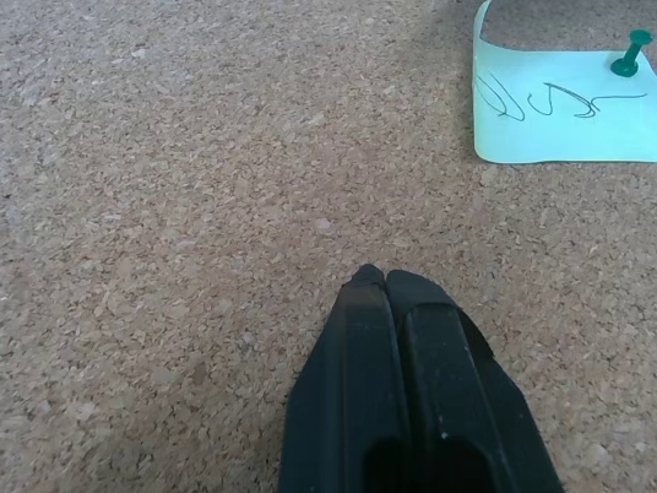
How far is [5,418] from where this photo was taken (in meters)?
0.090

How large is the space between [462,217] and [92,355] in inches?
3.49

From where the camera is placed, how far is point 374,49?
0.155 metres

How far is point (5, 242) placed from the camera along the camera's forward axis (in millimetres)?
111

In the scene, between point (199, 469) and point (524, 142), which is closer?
point (199, 469)

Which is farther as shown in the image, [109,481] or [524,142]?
[524,142]

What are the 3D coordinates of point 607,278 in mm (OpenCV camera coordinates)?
(66, 8, 110)

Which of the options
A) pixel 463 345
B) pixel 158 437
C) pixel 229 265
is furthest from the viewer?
pixel 229 265

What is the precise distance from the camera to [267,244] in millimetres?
113

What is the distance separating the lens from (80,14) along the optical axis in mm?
160

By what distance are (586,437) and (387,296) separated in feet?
0.158

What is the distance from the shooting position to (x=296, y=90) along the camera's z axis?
0.467ft

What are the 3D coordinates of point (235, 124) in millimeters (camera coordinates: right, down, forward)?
(-26, -34, 134)

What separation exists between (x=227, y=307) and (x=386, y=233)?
4.1 centimetres

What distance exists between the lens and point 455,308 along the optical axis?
0.262 feet

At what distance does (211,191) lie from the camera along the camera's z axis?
121 mm

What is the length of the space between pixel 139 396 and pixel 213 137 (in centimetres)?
7.0
